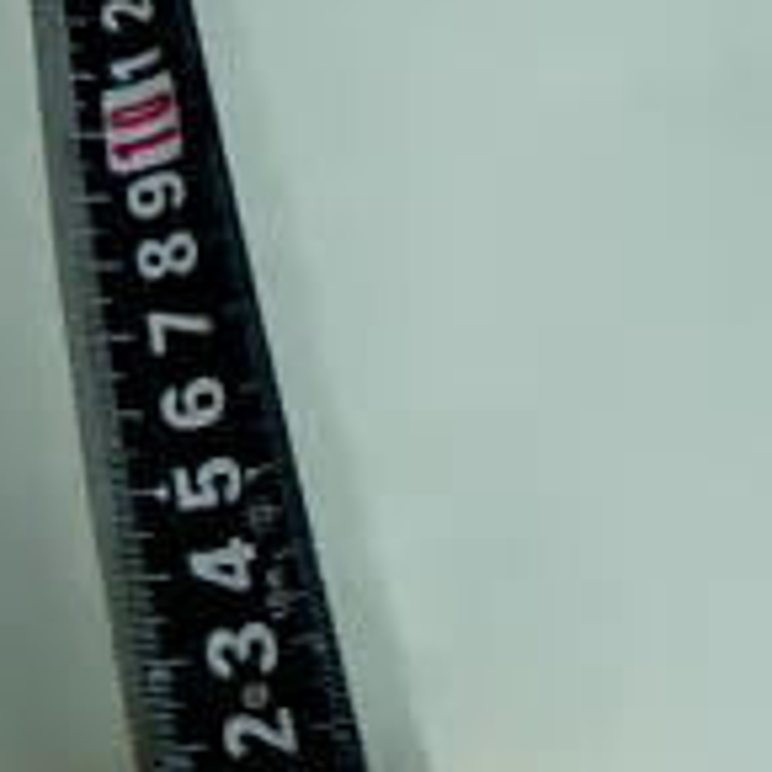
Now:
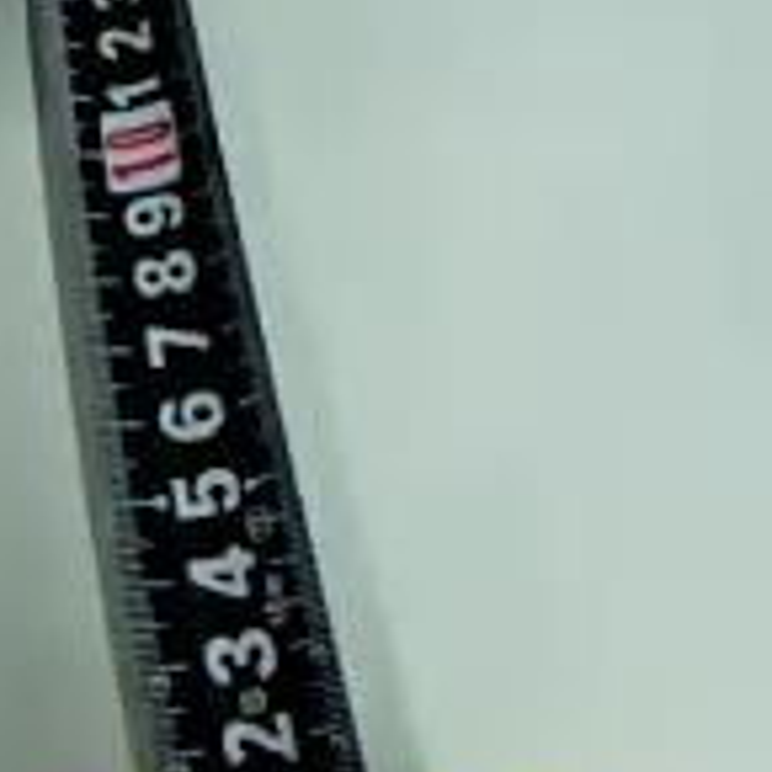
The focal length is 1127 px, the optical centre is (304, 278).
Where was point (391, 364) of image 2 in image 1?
[318, 101]
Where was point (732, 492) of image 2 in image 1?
[637, 227]
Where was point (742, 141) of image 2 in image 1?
out of view
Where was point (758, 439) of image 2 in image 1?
[664, 182]
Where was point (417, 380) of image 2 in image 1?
[342, 115]
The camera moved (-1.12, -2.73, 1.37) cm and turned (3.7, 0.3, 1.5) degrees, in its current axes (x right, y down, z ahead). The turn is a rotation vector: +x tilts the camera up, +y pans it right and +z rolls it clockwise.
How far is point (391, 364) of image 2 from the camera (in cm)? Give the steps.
Match in image 1: (318, 101)
Lens distortion: small
Without the rotation = (318, 101) rotated by (-3.7, -0.3, -1.5) degrees = (308, 175)
Disparity in y = 175 − 364 = -189 px
Pixels from centre = 175 − 278 = -103 px
Depth = (focal length × move down − pixels from centre × move ahead) ÷ disparity = (1127 × (-2.73) − (-103) × 1.37) ÷ (-189) = (-3076.71 − (-141.11)) ÷ (-189) = -2935.6 ÷ (-189) = 15.5 cm
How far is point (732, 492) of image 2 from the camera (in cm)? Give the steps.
Match in image 1: (637, 227)
Lens distortion: too large to triangulate
Depth by eye ≈ 14.3 cm
